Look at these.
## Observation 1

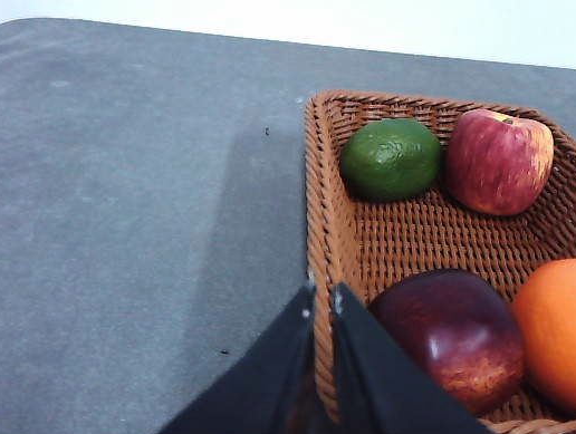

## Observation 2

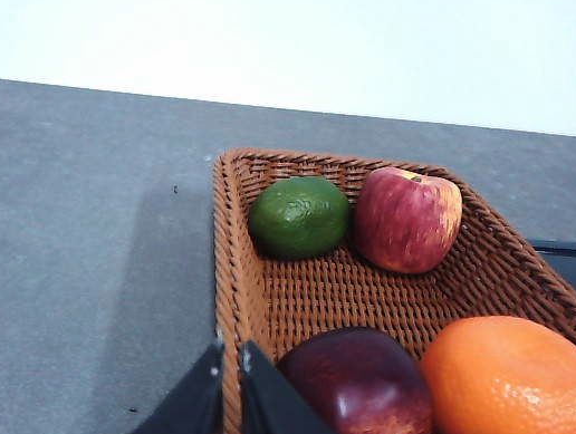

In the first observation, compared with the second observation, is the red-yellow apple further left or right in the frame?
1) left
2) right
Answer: 2) right
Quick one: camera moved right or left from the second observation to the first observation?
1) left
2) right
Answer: 1) left
